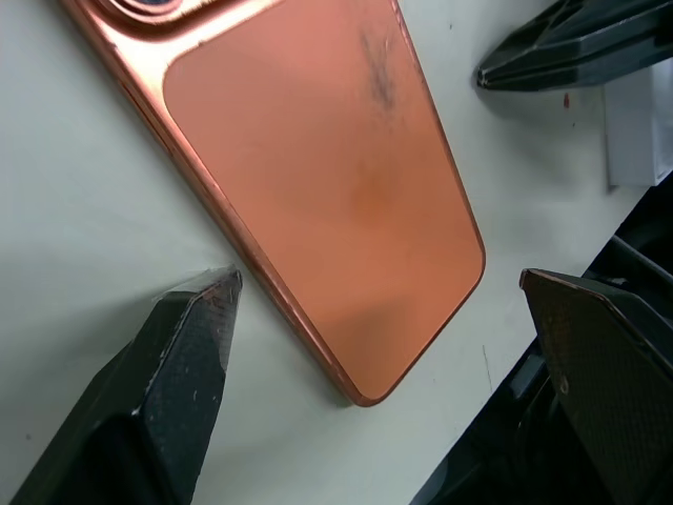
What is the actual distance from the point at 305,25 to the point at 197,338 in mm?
75

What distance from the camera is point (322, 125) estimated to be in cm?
10.4

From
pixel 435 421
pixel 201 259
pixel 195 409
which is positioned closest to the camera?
pixel 195 409

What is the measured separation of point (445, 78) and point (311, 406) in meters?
0.110

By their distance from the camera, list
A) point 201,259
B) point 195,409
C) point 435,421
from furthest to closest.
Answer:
1. point 435,421
2. point 201,259
3. point 195,409

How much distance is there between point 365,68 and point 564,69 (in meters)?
0.072

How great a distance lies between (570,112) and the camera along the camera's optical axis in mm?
180

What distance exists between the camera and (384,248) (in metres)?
0.122

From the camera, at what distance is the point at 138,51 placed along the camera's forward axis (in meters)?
0.077

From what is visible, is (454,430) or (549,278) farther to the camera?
(454,430)

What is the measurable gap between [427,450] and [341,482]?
41 mm

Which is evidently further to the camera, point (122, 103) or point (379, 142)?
point (379, 142)

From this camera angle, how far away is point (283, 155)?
0.322 feet

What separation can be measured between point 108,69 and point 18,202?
30 mm

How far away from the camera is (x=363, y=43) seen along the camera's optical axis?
10.8 cm

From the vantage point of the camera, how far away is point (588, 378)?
2.94 inches

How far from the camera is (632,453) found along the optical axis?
6.4 cm

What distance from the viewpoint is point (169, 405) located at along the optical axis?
0.203 feet

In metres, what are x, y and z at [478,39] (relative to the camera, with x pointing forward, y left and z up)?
(0.139, -0.048, 0.073)

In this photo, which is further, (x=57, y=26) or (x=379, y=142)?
(x=379, y=142)

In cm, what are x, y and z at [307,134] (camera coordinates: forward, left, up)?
(10.2, 0.7, 2.9)

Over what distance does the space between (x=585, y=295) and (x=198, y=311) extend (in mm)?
70

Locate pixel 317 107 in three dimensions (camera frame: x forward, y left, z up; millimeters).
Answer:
(102, 5, 36)
